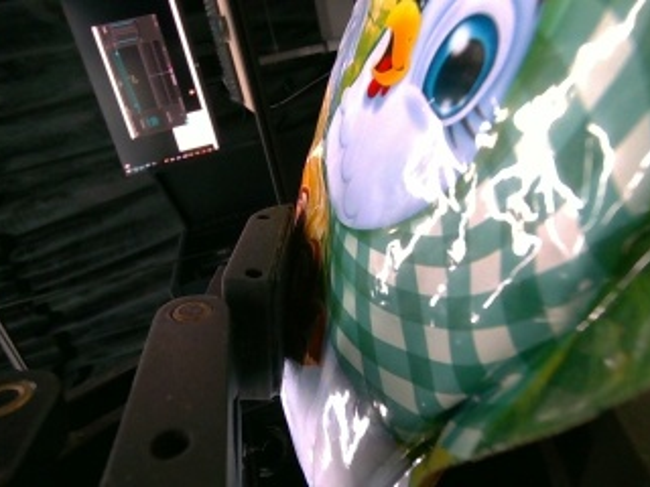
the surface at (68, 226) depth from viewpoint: 7.4ft
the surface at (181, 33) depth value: 5.2ft
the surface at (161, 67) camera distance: 5.3ft
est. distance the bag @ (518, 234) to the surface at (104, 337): 9.2ft
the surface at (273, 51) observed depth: 5.3ft
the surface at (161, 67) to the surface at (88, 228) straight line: 3.5ft
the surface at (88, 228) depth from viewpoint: 7.4ft
